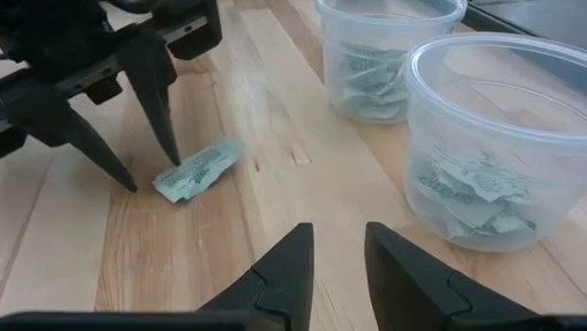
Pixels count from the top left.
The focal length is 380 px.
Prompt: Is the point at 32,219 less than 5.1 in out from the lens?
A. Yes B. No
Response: B

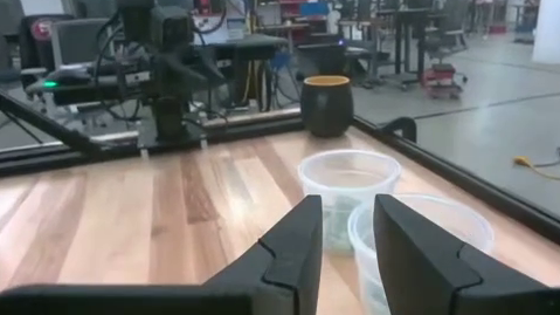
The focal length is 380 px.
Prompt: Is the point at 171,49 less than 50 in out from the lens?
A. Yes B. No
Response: A

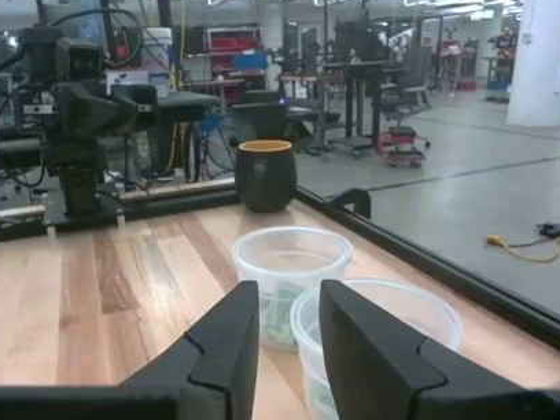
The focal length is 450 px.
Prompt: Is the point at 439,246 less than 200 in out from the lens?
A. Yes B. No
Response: A

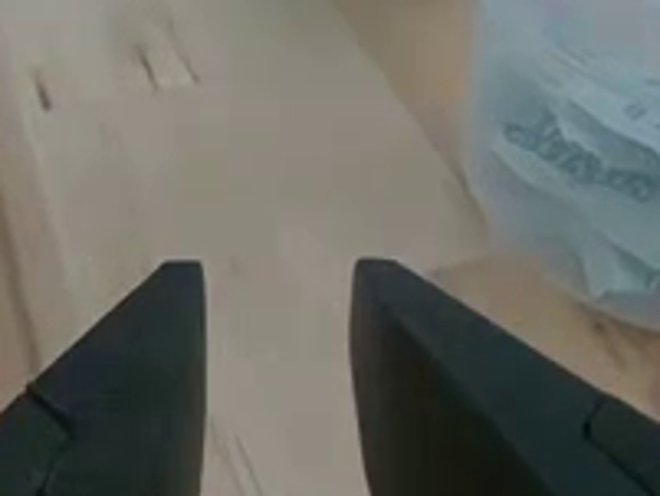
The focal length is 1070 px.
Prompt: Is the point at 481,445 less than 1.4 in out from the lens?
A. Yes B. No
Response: B

